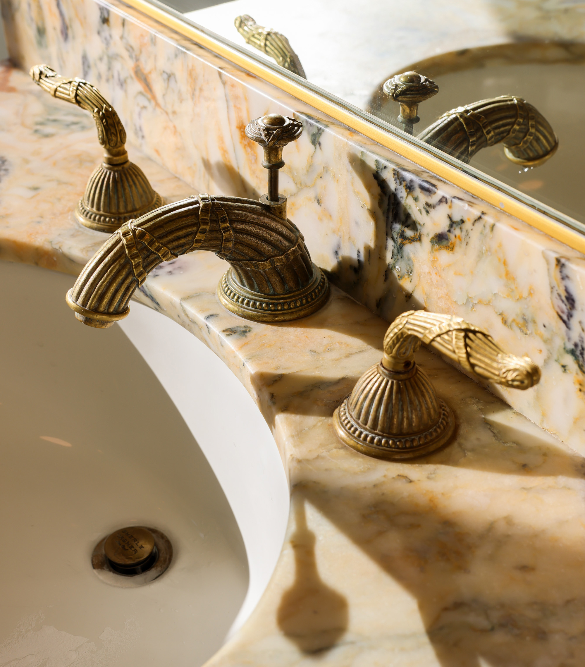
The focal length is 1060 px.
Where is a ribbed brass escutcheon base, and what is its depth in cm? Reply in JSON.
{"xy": [393, 442], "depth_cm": 59.6}
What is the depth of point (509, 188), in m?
0.60
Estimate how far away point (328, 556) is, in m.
0.55
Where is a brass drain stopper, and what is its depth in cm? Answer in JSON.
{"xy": [131, 550], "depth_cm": 75.5}
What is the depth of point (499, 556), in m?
0.55
